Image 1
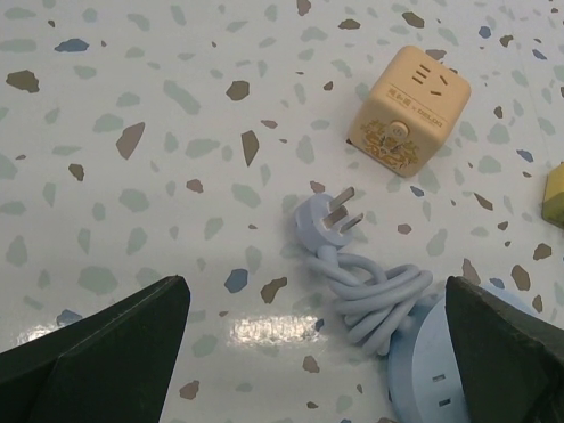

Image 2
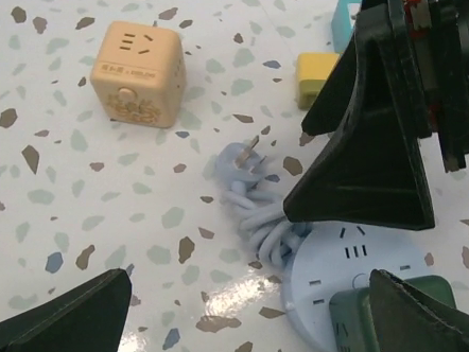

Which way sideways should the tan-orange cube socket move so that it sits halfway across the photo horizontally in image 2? Right
